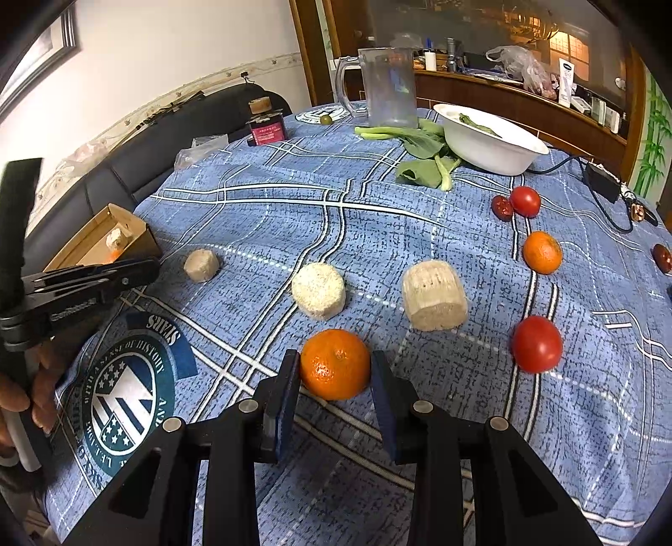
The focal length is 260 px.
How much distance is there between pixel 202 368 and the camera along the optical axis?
0.468 feet

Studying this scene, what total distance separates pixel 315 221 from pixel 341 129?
281 mm

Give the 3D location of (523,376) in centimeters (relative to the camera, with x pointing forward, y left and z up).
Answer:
(10.9, -10.8, -4.8)

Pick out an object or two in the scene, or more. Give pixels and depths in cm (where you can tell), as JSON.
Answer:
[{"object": "round table", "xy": [378, 201]}, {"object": "round emblem", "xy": [125, 395], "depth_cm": 13.3}, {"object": "mandarin", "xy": [334, 363], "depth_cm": 10.5}]

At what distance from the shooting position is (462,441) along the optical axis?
0.06m

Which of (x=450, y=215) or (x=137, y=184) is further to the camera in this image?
(x=137, y=184)

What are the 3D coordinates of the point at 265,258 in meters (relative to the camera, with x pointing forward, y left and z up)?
(0.193, 0.051, 0.024)

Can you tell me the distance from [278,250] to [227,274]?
0.04 meters

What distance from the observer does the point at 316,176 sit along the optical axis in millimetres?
242

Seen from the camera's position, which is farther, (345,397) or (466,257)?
(466,257)

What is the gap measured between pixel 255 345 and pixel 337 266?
76 millimetres

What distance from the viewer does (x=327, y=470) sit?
100mm

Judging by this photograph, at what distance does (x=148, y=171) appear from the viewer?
2.639 feet

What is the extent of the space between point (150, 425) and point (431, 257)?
21.8cm

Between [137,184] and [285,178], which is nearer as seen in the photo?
[285,178]

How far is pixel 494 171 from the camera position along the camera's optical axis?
0.23 m

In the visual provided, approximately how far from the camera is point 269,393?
0.09 meters

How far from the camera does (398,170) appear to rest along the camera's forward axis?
0.25 meters
